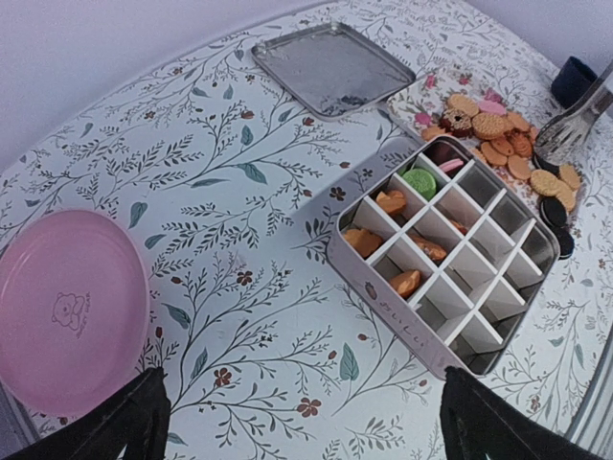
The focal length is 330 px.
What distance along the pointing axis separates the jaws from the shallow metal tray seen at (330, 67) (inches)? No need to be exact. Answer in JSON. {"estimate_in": 17}
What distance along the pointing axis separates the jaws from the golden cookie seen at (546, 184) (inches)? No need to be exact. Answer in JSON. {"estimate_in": 11}
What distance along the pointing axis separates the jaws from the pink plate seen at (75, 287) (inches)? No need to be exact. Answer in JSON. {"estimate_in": 6}
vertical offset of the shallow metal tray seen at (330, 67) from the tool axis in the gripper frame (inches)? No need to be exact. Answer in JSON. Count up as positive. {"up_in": 4}
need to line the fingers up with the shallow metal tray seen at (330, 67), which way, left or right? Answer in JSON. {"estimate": "right"}
